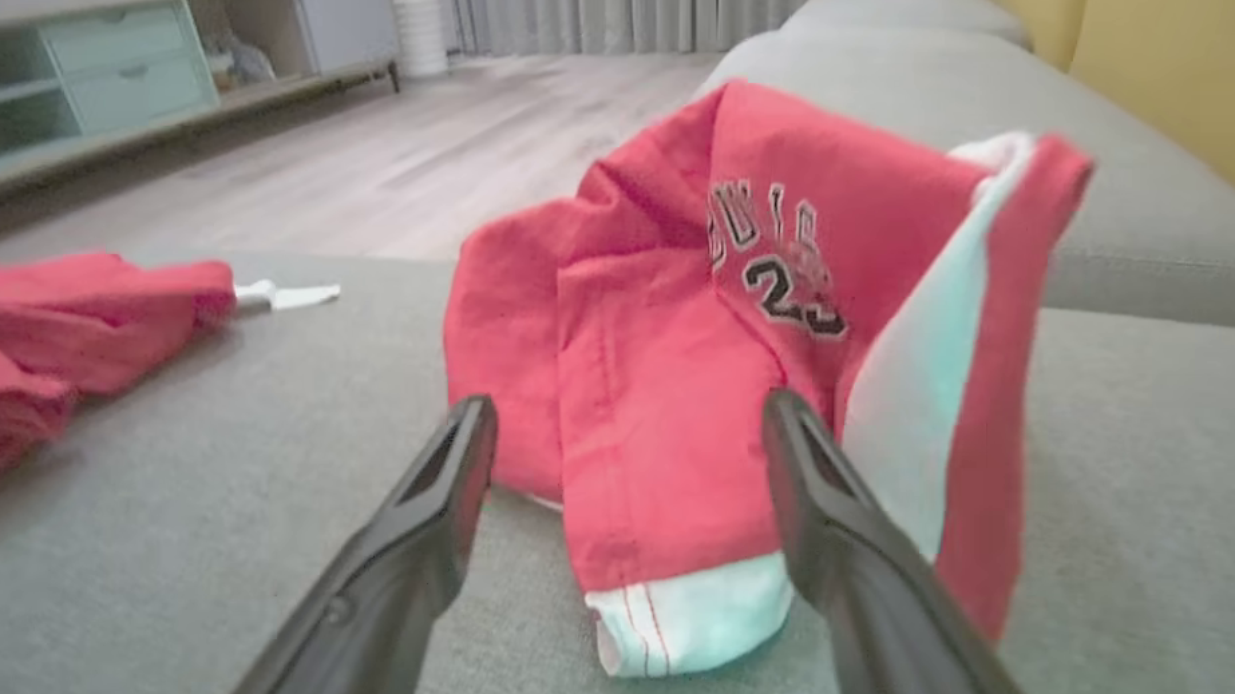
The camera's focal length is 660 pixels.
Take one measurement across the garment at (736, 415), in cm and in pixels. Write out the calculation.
Physical size ≈ 15.8 cm
Opposite edges: (691, 670), (793, 98)
Size in the image = √((793 − 691)² + (670 − 98)²) = 581 px
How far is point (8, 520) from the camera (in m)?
0.220
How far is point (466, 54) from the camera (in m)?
3.767
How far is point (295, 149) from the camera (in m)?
2.164
